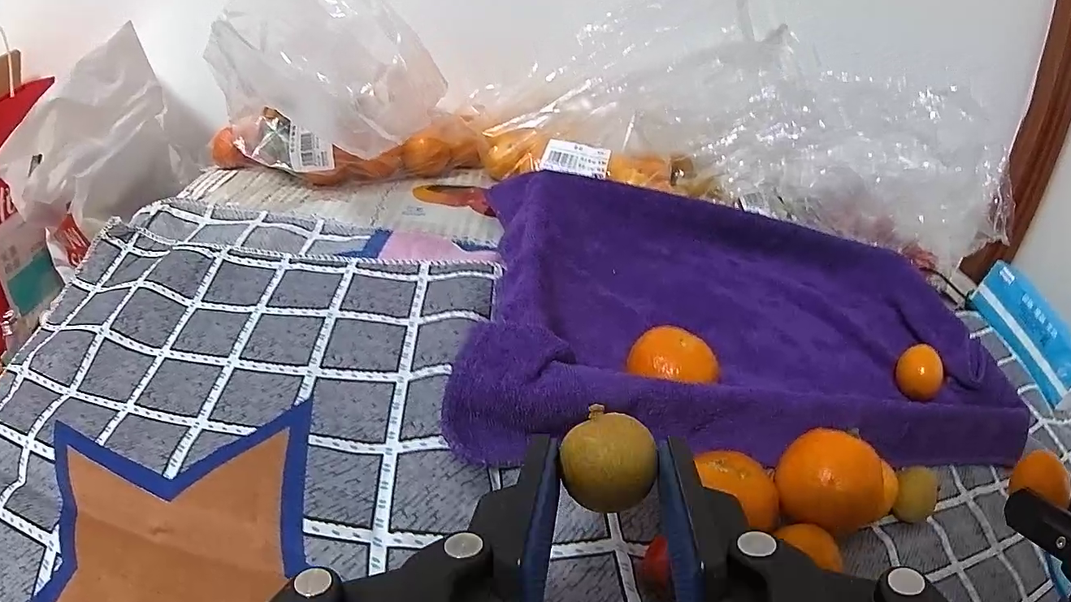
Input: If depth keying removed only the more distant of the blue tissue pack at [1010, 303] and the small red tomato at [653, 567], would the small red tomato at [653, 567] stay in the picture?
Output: yes
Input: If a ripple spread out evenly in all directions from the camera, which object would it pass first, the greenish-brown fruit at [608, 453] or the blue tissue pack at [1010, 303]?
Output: the greenish-brown fruit
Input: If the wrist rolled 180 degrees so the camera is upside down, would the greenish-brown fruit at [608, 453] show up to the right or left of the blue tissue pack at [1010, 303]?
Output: right
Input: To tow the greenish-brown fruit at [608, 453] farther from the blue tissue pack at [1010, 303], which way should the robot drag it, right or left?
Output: left
